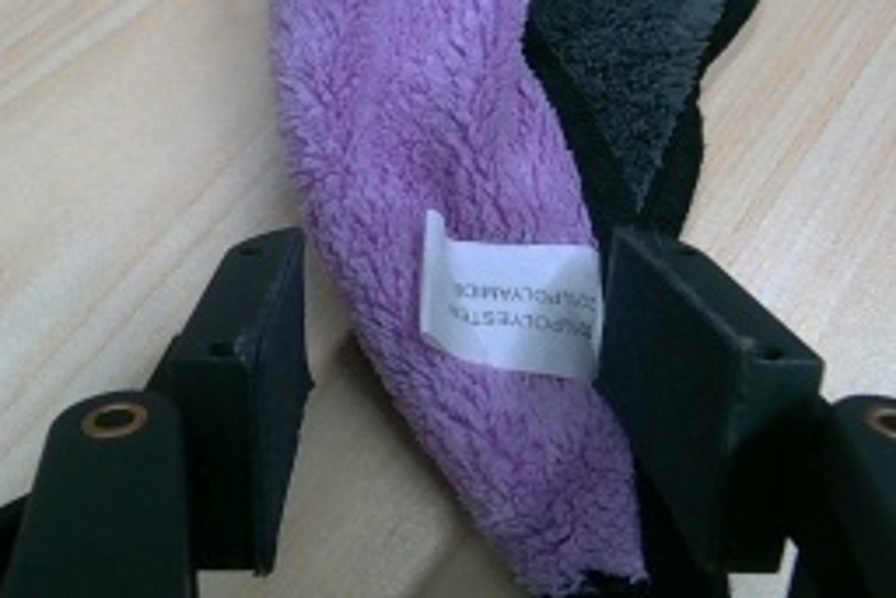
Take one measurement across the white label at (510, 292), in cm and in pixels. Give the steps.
Real size ≈ 1.7 cm
Endpoints: (493, 369), (521, 246)
Apparent size = √((521 - 493)² + (369 - 246)²) = 126 px
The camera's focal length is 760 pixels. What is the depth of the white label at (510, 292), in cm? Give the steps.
Distance from the camera = focal length · real size / apparent size = 760 · 1.7 / 126 = 10.3 cm
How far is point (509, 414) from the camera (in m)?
0.093
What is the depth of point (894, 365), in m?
0.124
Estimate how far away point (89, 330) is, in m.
0.119
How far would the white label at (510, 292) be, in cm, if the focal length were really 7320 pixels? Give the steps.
Distance from the camera = focal length · real size / apparent size = 7320 · 1.7 / 126 = 98.8 cm
